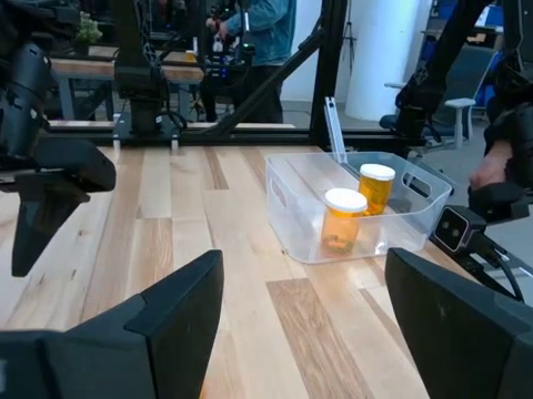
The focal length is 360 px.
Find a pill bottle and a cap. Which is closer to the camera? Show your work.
Pill bottle: at (345, 203), depth ≈ 38.6 cm
Cap: at (373, 171), depth ≈ 44.5 cm
Compare the depths: 38.6 < 44.5
Closer to the camera: pill bottle
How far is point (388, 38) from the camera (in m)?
3.37
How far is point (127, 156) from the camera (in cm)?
64.8
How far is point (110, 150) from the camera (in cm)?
66.7
